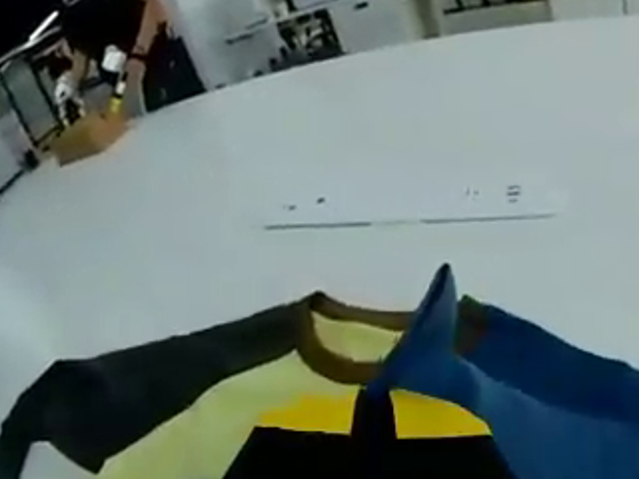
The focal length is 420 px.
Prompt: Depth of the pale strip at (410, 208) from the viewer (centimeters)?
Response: 39.4 cm

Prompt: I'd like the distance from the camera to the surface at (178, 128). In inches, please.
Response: 37.0 in

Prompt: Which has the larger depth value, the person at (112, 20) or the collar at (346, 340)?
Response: The person

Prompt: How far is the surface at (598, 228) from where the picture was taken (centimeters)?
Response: 27.5 cm

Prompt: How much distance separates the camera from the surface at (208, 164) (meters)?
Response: 0.677 m

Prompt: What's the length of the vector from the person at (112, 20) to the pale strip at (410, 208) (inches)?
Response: 53.8 in

